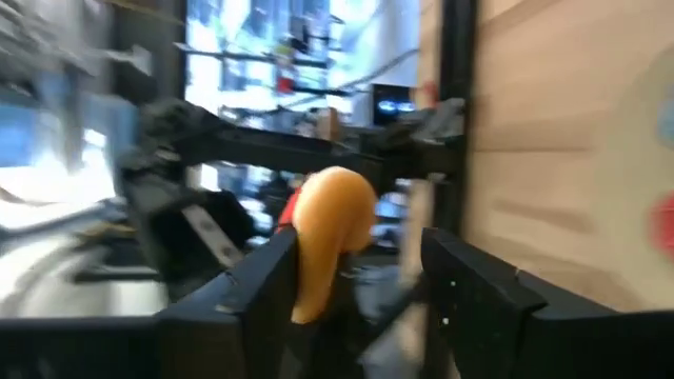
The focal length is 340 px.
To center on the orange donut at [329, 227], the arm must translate left.
